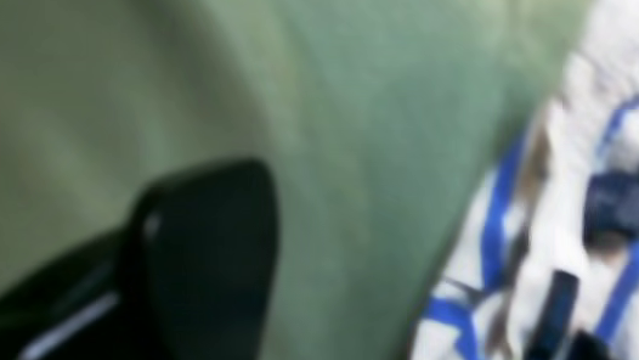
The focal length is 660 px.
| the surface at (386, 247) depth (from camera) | 18.6 centimetres |
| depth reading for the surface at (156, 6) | 19.7 centimetres |
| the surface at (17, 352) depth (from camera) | 6.9 centimetres |
